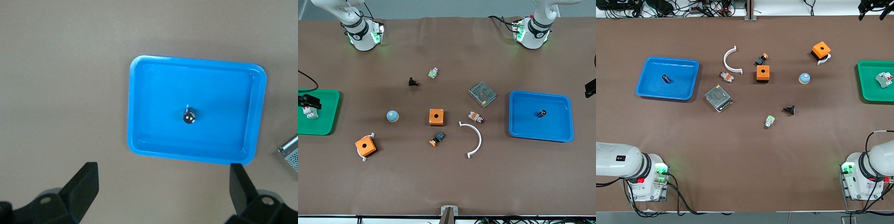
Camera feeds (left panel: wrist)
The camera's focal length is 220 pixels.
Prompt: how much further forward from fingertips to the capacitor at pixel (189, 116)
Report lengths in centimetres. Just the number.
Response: 38

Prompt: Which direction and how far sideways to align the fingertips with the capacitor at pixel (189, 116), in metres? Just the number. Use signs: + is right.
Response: 0.04

